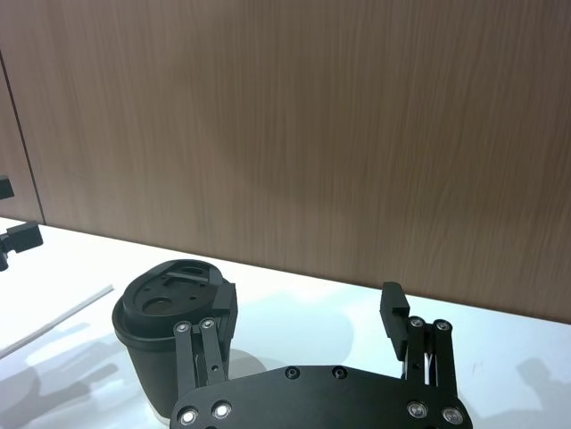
Query: Depth estimate for point <132, 323>, please. [centimetres] Tell me briefly.
Result: The depth is 23.2 cm.
Query: Point <237, 239> is less than 25 cm from camera, true?
Result: Nope.
Query: With point <421, 64> as zero, what's the depth of point <172, 231>? [centimetres] Tell me briefly.
Result: Around 18.9 cm deeper.
Query: i need the depth for point <146, 71>
[centimetres] Tell me briefly.
Result: Around 44.5 cm.
Query: does the camera sit more than 70 cm from point <186, 147>
Result: Nope.
Query: Depth estimate for point <147, 260>, please. [centimetres] Tell me briefly.
Result: I'd estimate 51.3 cm.
